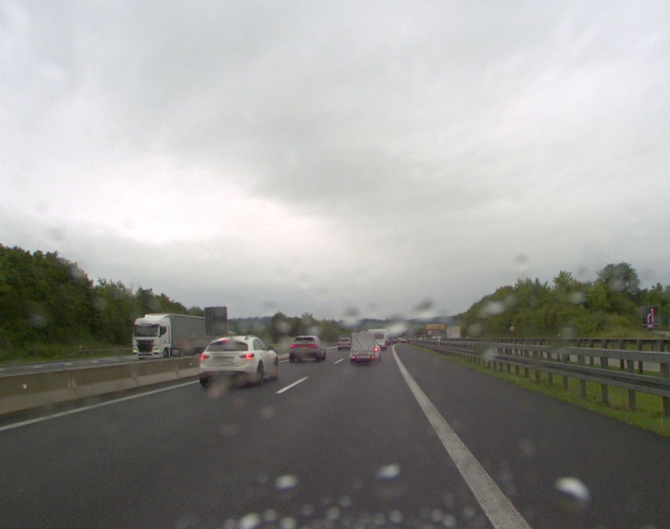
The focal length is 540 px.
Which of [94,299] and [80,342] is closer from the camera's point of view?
[80,342]

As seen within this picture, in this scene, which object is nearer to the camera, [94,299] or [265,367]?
[265,367]

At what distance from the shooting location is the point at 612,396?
13.5 metres

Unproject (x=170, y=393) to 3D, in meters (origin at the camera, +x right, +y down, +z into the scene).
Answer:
(-4.72, 3.73, 15.74)

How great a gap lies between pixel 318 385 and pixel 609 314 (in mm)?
48394

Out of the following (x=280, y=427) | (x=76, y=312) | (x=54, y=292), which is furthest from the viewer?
(x=76, y=312)

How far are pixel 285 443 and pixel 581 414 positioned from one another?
5.65 m

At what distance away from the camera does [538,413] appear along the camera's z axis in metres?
9.80

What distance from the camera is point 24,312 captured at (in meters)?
58.8

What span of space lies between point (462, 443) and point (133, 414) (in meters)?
7.21

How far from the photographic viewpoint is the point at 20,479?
19.9 ft

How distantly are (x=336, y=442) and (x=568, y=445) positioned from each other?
3.23m

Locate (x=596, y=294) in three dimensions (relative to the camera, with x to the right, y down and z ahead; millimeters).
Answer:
(32586, 3679, 64735)

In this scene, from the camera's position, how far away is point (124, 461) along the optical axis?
6.77 metres

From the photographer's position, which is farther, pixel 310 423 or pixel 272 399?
pixel 272 399

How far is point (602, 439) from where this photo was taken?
7.24 m

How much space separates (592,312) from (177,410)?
58.2 m

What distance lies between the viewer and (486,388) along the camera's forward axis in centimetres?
1491

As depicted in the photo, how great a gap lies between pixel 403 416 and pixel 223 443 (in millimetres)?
3613

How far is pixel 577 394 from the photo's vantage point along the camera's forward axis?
13.4 m

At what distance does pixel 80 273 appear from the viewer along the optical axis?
76470mm

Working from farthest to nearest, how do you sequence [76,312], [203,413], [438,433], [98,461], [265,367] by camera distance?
1. [76,312]
2. [265,367]
3. [203,413]
4. [438,433]
5. [98,461]

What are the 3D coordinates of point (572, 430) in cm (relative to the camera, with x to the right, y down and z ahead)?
(377, 256, 798)
